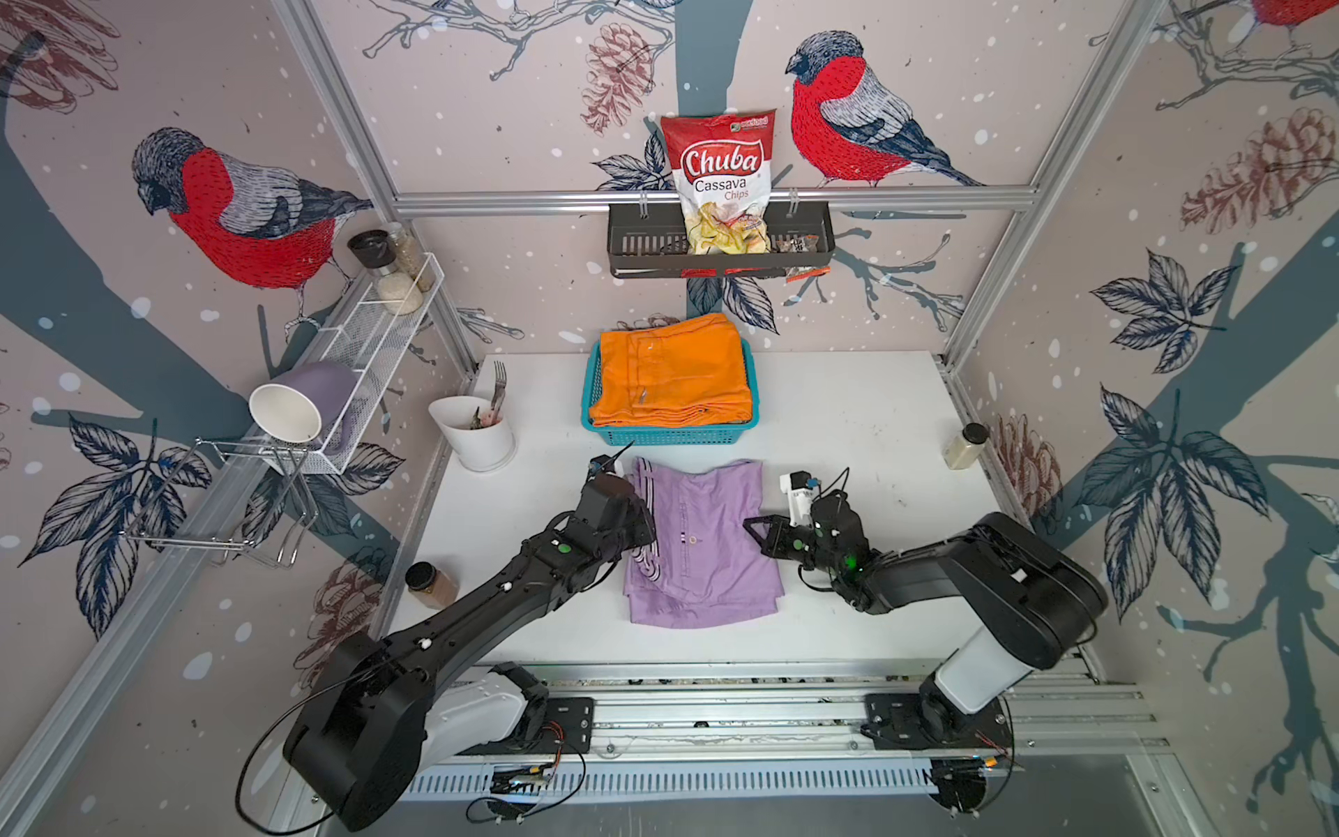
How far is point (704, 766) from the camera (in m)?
0.726
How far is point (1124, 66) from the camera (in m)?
0.770
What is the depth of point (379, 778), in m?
0.401
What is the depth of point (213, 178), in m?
0.630
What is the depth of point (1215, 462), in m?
0.656
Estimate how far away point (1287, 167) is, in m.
0.569
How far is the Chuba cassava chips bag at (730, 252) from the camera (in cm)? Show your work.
Opposite edges: (690, 253), (769, 252)
Actual size ≈ 13.9 cm
Apparent size = sqrt((769 - 690)^2 + (253 - 252)^2) = 79 px
Focal length ≈ 510 px
Depth = focal length * actual size / apparent size = 510 * 13.9 / 79 = 89.7 cm
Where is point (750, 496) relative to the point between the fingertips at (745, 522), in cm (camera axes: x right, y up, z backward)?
1.2, 4.3, -1.8
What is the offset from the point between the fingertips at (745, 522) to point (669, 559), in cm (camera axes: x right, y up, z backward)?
-13.4, -5.0, 4.9
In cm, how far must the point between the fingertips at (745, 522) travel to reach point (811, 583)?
15.9
